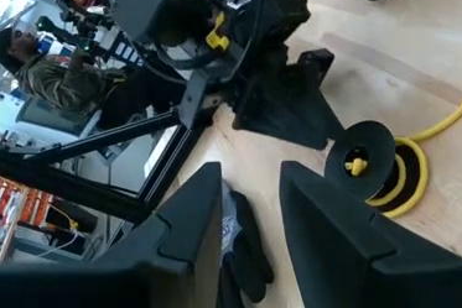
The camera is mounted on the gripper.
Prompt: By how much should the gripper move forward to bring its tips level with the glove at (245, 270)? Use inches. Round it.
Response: 8 inches

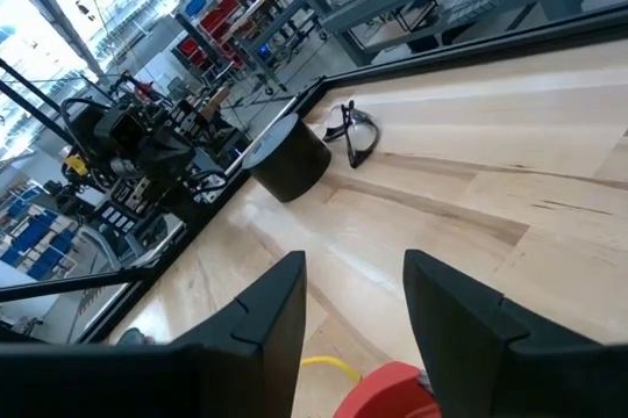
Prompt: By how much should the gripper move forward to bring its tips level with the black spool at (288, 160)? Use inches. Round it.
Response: 15 inches

